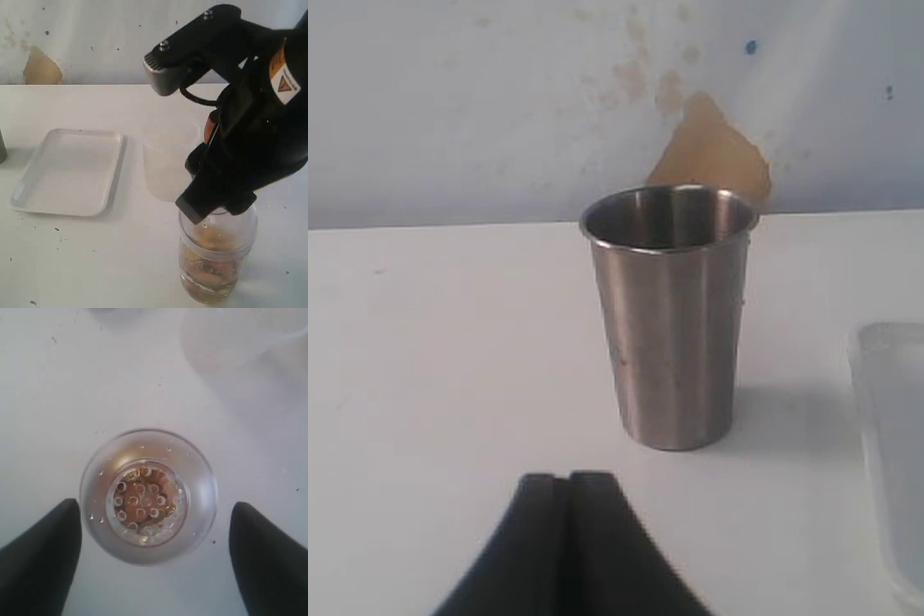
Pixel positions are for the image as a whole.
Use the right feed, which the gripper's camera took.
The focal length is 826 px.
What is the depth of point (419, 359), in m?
0.555
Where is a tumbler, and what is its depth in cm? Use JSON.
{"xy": [670, 319], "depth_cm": 39.3}
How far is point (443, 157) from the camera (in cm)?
77.5
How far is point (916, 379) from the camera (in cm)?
47.2
